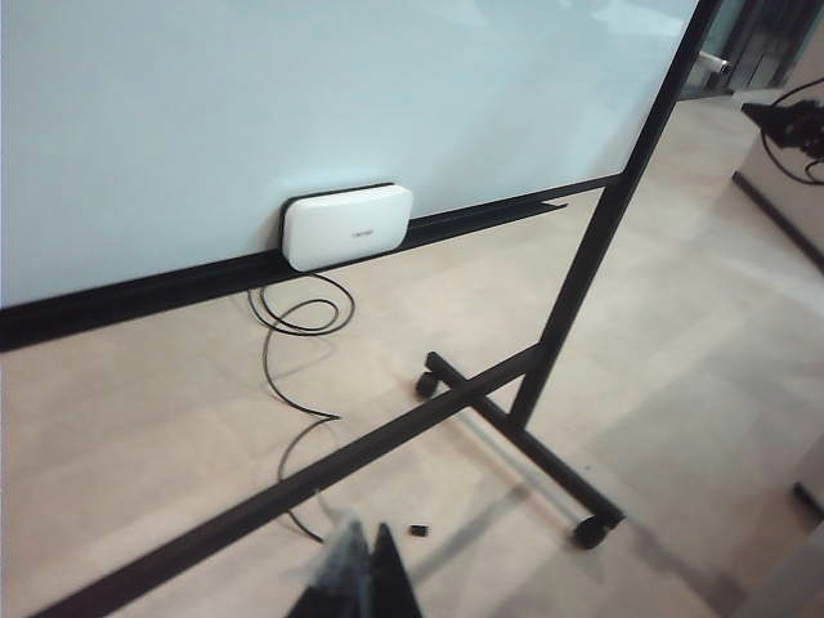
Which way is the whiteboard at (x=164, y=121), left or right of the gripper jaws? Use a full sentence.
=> The lateral correction needed for the whiteboard at (x=164, y=121) is to the left.
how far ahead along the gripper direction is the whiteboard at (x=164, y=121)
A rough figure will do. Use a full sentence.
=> The approach-axis offset between the TCP and the whiteboard at (x=164, y=121) is 0.32 m.
